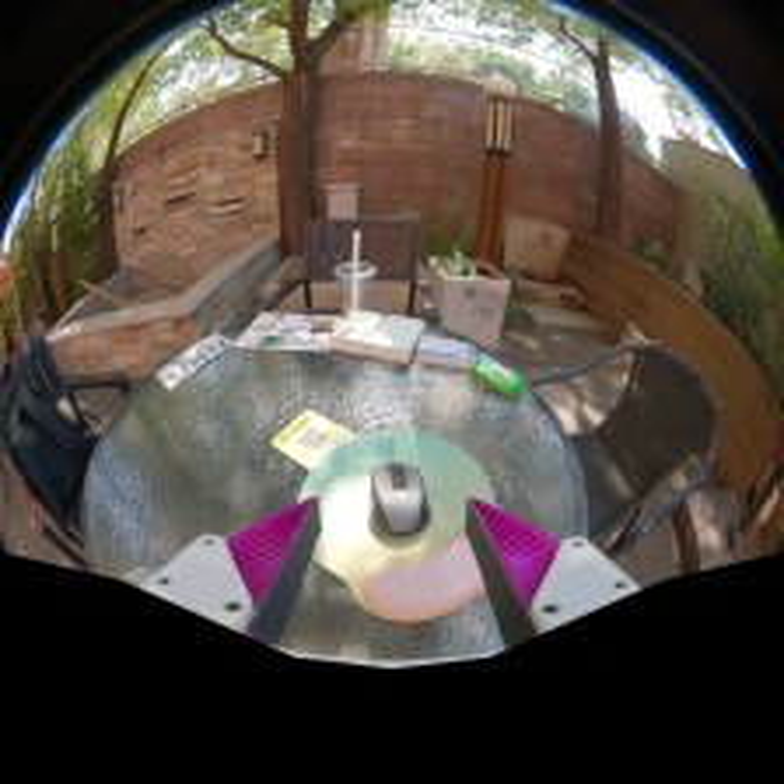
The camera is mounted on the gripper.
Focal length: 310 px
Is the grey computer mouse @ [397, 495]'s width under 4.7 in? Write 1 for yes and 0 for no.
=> 1
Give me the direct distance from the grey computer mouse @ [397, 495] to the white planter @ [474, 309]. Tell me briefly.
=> About 66.5 in.
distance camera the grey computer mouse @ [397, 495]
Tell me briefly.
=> Maybe 11.8 in.
